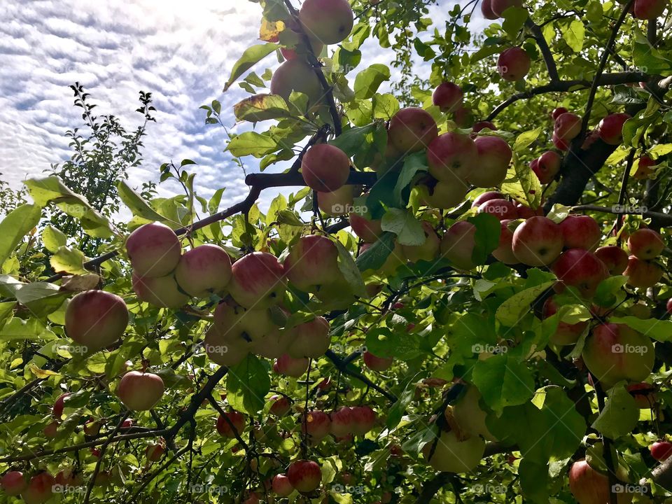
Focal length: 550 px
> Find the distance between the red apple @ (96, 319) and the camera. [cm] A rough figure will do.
56 centimeters, roughly.
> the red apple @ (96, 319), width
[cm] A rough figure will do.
Probably around 6 centimeters.
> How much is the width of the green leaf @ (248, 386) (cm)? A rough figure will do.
Approximately 5 centimeters.
